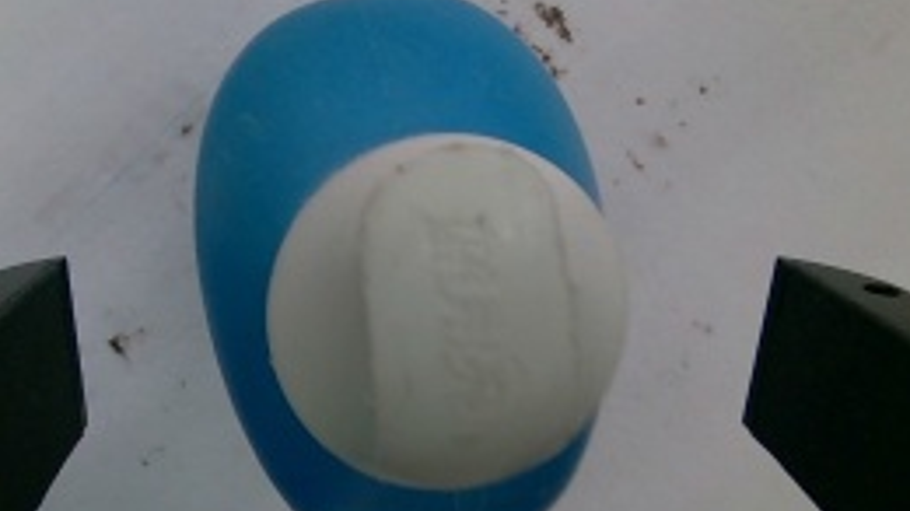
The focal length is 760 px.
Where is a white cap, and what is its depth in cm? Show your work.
Pixel: (446, 285)
Opposite edges: (411, 485), (481, 138)
Size in the image = sqrt((481 - 411)^2 + (485 - 138)^2) = 354 px
True size: about 3.0 cm
Depth = focal length * true size / size in the image = 760 * 3.0 / 354 = 6.4 cm
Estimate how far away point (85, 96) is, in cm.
24.4
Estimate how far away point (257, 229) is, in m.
0.08
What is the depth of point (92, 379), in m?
0.26
